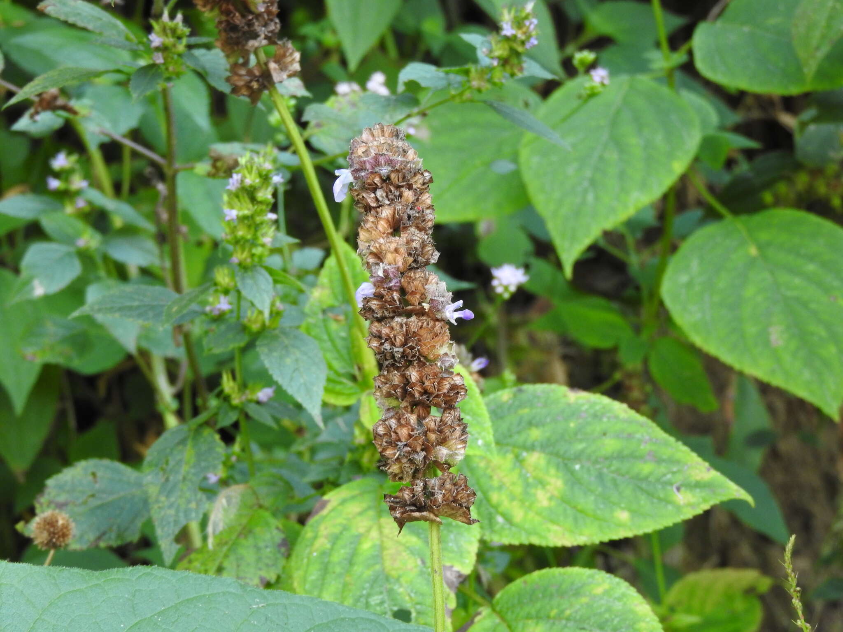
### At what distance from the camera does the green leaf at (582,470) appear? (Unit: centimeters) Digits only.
33.9

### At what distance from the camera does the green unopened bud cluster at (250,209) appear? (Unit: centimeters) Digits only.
31.9

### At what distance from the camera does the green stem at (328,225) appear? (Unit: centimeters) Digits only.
31.2

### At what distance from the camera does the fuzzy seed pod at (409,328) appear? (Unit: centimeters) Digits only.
25.3

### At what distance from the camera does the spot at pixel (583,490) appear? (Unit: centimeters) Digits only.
33.5

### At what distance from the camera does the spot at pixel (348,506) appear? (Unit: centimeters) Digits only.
31.8

